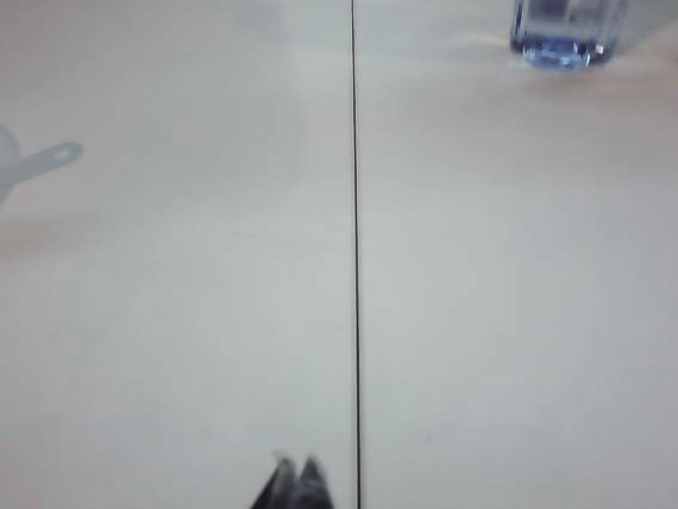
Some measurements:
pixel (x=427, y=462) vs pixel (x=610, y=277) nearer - Pixel (x=427, y=462).
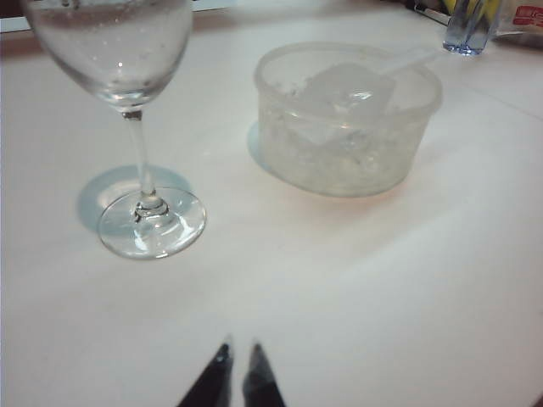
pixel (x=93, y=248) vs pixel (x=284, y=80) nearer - Pixel (x=93, y=248).
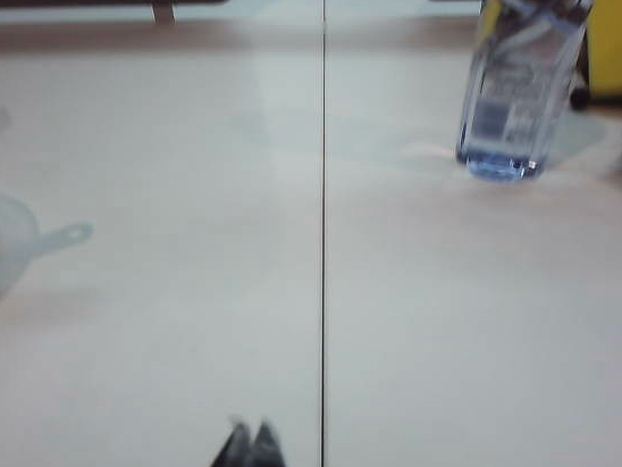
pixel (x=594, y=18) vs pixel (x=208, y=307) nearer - Pixel (x=208, y=307).
